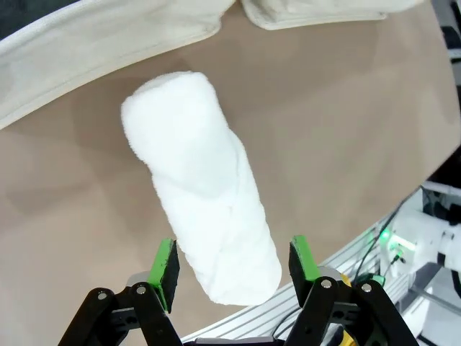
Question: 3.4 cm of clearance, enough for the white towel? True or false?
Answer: False.

